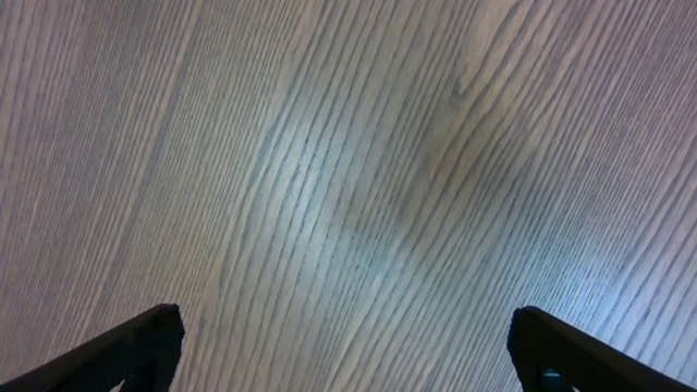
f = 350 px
**Question:** How far from the camera would you say pixel (x=315, y=39) is (m)? Leave out the unit.
**Answer:** 0.27

**Question:** Depth to pixel (x=47, y=264), please. Use m. Leave out the unit.
**Answer:** 0.31

**Question:** between pixel (x=442, y=293) and pixel (x=583, y=359) which is further from camera
**Answer:** pixel (x=442, y=293)

**Question:** Distance of pixel (x=594, y=201) from the lens (m)? Leave out the unit.
**Answer:** 0.26

**Question:** In three-dimensional space, how far apart are pixel (x=442, y=293) and pixel (x=47, y=264) (m)? Leave out the unit.
**Answer:** 0.34

**Question:** How far would I have to move to get from pixel (x=315, y=39) to pixel (x=188, y=145) in a straight line (m)? Leave out the unit.
**Answer:** 0.13

